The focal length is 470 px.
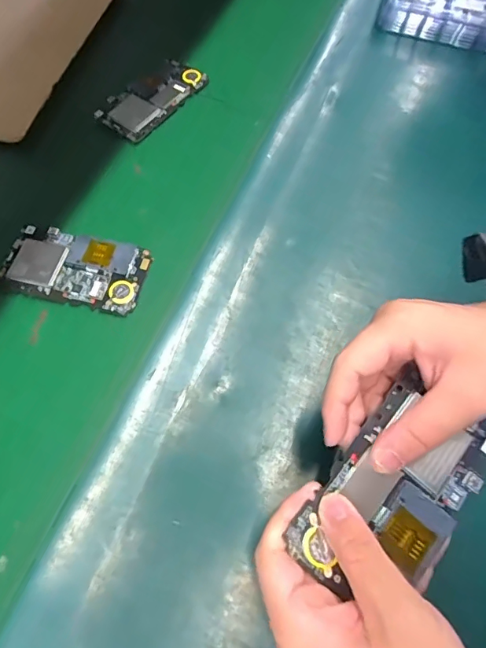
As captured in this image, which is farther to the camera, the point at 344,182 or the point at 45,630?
the point at 344,182

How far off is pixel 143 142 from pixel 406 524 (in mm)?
406

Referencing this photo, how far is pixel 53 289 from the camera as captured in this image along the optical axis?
391mm

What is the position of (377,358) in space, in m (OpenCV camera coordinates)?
(0.075, 0.018, 0.267)

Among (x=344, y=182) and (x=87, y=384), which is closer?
(x=87, y=384)

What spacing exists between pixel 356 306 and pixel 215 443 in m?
0.16

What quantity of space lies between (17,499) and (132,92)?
411 millimetres

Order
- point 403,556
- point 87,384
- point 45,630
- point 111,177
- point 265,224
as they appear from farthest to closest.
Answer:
point 111,177 → point 265,224 → point 87,384 → point 45,630 → point 403,556

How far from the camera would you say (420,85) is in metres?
0.50

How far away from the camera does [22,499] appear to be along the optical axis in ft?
1.09

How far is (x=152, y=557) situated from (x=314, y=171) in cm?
35.4

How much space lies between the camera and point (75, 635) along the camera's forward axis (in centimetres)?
29.4

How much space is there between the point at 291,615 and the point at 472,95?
52.8cm

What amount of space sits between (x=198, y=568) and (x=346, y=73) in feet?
1.63

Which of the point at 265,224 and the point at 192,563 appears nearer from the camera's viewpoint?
the point at 192,563

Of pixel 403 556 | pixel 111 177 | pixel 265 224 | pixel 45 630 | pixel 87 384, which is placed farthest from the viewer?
pixel 111 177

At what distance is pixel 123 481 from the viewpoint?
32.7 centimetres

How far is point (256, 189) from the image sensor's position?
0.43 metres

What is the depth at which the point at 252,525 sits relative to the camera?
32.5cm

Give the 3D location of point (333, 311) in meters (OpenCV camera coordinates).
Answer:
(0.074, -0.012, 0.388)

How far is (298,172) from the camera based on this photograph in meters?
0.45

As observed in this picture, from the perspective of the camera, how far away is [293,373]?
0.36 metres

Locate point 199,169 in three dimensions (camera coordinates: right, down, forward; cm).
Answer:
(-4.5, -15.6, 45.4)
